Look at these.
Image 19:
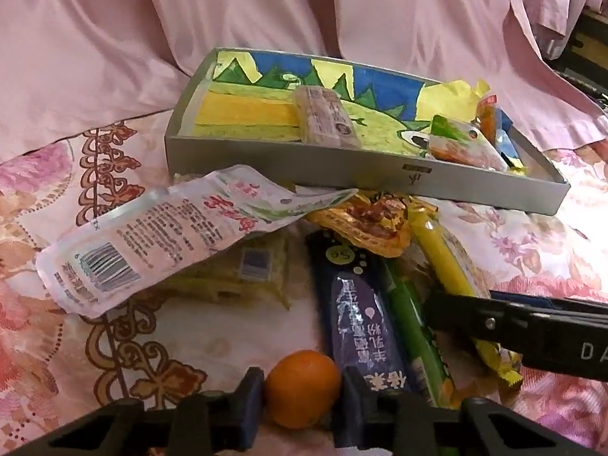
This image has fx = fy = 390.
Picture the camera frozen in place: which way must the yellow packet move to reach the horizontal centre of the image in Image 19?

Left.

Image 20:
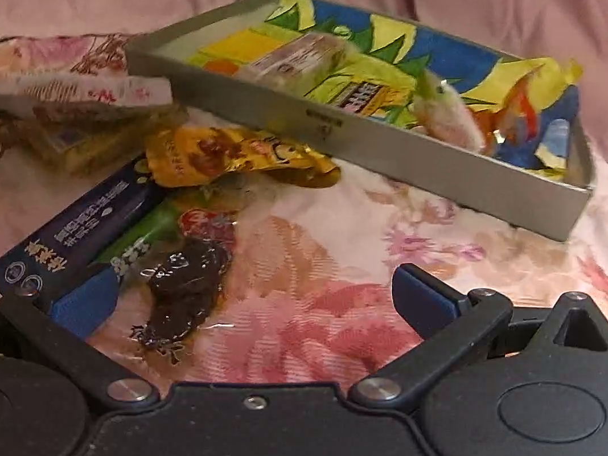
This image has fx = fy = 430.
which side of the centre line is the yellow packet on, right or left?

Left.

